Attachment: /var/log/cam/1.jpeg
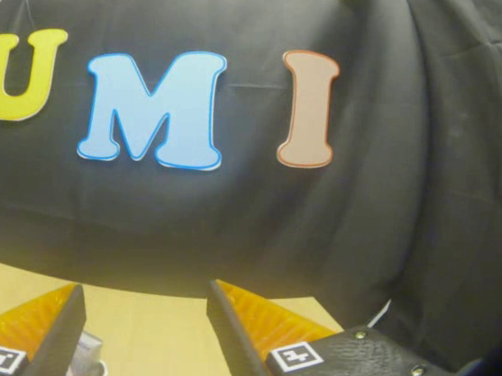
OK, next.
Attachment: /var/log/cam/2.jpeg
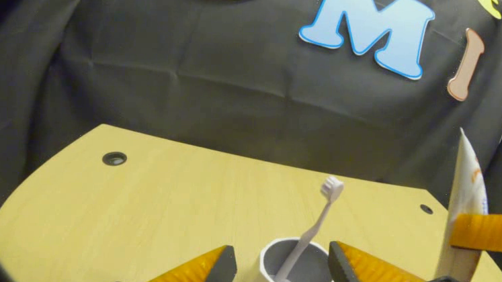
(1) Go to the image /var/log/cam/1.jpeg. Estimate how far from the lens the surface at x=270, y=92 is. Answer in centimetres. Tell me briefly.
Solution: Estimated at 64.5 cm.
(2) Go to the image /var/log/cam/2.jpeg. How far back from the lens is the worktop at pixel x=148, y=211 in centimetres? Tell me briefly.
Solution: Close to 31.7 cm.
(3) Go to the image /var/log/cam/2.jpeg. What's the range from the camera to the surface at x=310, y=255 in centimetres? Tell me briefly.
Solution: Estimated at 21.8 cm.
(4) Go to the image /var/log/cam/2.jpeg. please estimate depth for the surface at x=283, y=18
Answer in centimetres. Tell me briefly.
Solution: 46.4 cm or so.
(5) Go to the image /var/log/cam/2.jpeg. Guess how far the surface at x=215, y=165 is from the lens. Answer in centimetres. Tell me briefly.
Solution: 52.8 cm or so.
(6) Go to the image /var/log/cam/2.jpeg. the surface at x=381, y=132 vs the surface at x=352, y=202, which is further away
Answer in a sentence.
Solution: The surface at x=381, y=132 is the more distant one.
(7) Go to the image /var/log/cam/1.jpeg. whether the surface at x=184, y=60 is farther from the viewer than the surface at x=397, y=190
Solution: no
